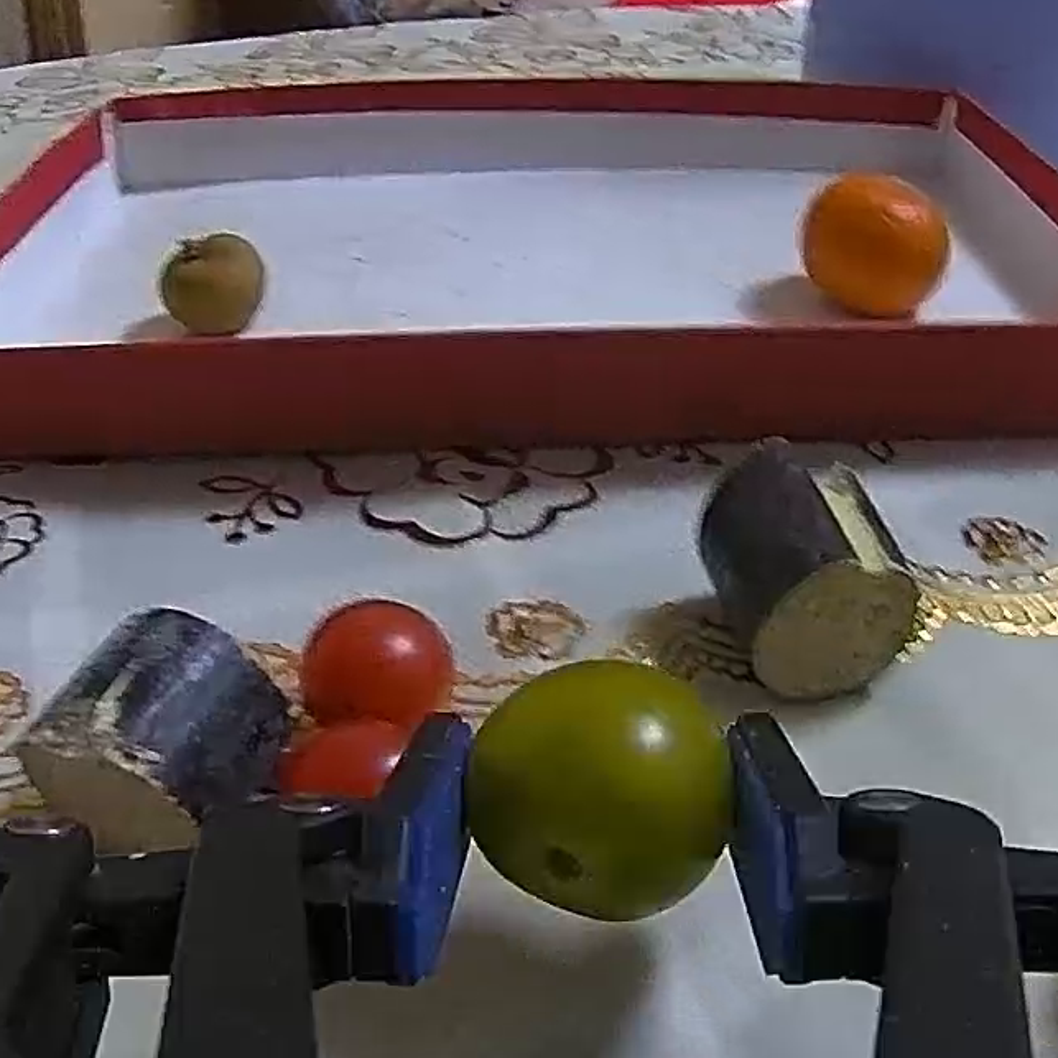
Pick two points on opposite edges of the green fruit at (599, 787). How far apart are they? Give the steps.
True size ≈ 3.2 cm
Edges: (599, 660), (599, 920)
Apparent size = 920 − 660 = 260 px
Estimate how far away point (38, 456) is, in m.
0.27
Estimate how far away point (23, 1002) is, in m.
0.07
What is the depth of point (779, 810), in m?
0.12
